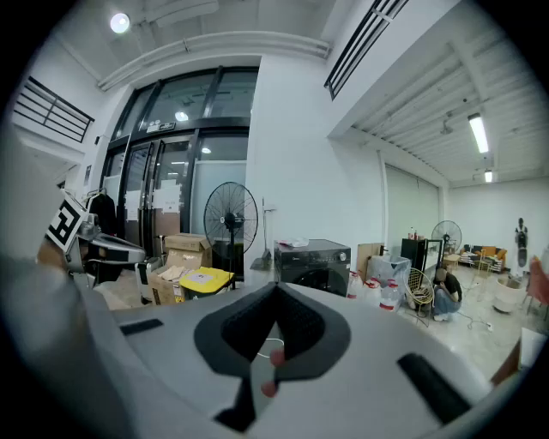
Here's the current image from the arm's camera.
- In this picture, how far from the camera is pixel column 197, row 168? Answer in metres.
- 1.870m
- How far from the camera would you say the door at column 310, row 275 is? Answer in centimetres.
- 93.1cm
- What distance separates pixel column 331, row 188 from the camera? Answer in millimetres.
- 1813mm
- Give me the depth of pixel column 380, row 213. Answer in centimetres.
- 197.4cm
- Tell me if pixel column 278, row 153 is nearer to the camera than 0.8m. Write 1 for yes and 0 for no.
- 0
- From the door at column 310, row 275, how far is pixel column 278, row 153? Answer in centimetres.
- 157.4cm
